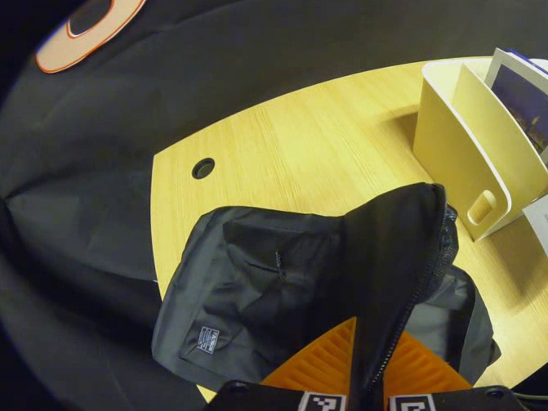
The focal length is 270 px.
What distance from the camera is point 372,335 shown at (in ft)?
0.317

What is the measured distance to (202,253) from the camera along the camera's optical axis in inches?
14.69

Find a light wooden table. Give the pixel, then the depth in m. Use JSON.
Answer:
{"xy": [301, 136], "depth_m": 0.528}

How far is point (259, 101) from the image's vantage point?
61.6cm

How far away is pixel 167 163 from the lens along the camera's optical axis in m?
0.653

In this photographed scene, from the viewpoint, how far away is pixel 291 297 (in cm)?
30.9

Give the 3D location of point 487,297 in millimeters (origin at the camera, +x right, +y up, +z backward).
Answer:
(296, -152, -259)

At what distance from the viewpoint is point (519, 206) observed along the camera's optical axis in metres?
0.267

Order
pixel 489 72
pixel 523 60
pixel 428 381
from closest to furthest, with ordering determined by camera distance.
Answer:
1. pixel 428 381
2. pixel 523 60
3. pixel 489 72

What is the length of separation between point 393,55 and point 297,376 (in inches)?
28.39

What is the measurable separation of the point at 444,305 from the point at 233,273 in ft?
0.937

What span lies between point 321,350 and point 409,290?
5.1cm

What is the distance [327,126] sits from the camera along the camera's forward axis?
520 mm

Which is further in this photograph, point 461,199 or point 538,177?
point 461,199

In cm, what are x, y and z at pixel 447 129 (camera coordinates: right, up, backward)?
(21.7, 12.1, -27.5)

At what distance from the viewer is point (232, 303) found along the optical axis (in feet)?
1.068

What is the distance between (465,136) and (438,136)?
0.071 meters

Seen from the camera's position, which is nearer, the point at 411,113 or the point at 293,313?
the point at 293,313
